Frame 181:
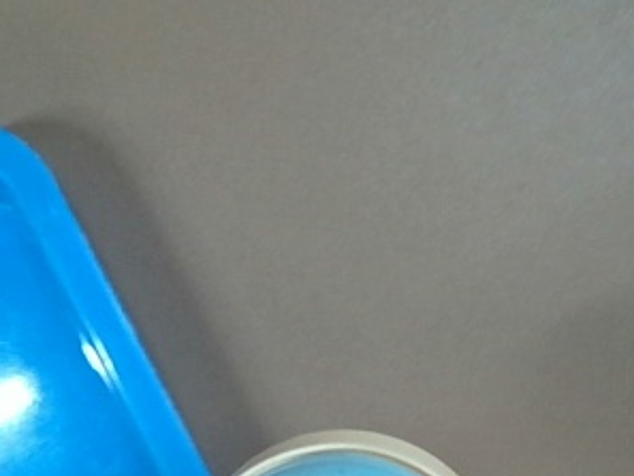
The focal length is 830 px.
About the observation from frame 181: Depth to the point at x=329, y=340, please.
The z-distance from the camera to the point at x=329, y=340 is 305 millimeters.
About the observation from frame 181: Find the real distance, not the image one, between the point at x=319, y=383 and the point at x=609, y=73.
The point at x=319, y=383 and the point at x=609, y=73 sit about 156 millimeters from each other.
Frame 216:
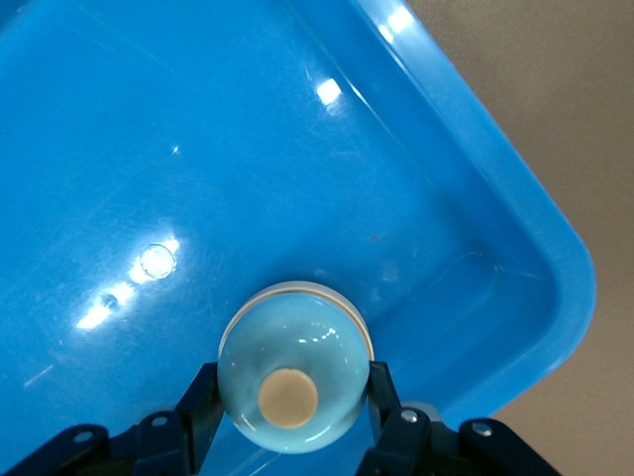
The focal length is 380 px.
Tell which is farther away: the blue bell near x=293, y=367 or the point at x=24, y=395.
Of the blue bell near x=293, y=367 and the point at x=24, y=395, the one with the larger depth is the point at x=24, y=395.
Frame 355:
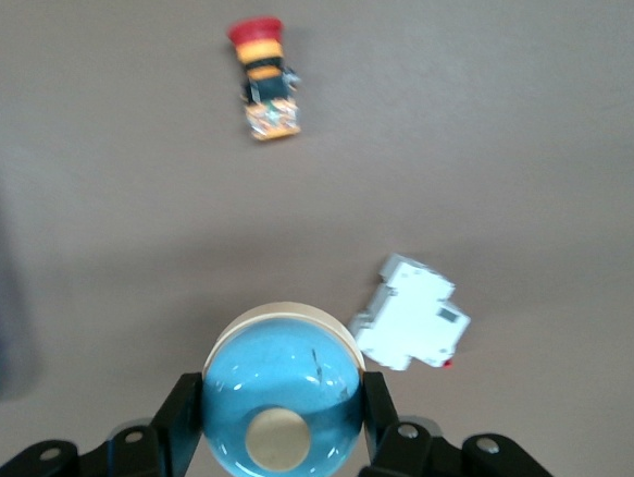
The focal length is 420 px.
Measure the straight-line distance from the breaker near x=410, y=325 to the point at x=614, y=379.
The segment joining the breaker near x=410, y=325 and the point at x=614, y=379 has a length of 198 millimeters.
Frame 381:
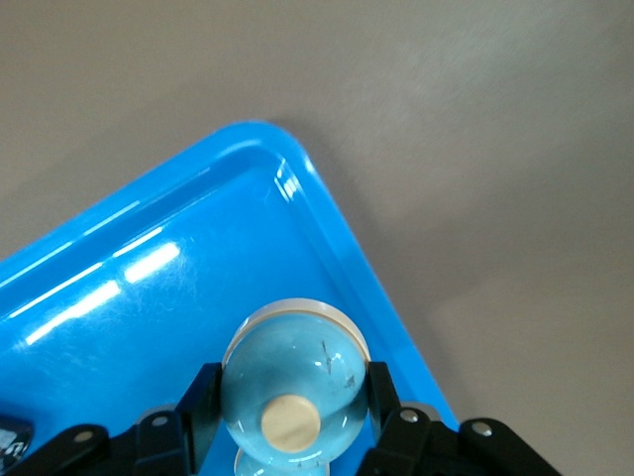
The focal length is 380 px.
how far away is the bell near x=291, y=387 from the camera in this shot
By my estimate, the bell near x=291, y=387 is 127 millimeters from the camera.
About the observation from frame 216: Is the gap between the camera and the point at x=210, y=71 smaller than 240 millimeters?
Yes.
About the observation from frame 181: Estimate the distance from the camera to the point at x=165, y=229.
Along the camera's viewing axis, the point at x=165, y=229 is 314 millimeters out.
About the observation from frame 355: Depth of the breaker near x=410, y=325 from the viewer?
The estimated depth of the breaker near x=410, y=325 from the camera is 309 millimeters.
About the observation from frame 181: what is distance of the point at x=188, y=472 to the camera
The distance from the camera to the point at x=188, y=472 comes out to 275 millimeters.
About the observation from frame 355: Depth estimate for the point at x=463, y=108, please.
Seen from the camera, the point at x=463, y=108 lies at a depth of 317 millimeters.
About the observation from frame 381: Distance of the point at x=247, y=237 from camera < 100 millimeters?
No.
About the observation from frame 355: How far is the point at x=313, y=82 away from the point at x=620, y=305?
The direct distance between the point at x=313, y=82 and the point at x=620, y=305 works out to 305 millimeters.
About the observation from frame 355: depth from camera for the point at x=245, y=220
The camera is separated from the point at x=245, y=220 by 327 millimeters.
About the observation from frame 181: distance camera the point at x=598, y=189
The point at x=598, y=189 sits 300 millimeters from the camera.
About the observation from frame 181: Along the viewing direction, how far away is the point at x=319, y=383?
The point at x=319, y=383 is at a depth of 305 millimeters.
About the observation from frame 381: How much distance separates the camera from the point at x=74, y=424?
The point at x=74, y=424 sits 271 millimeters from the camera.
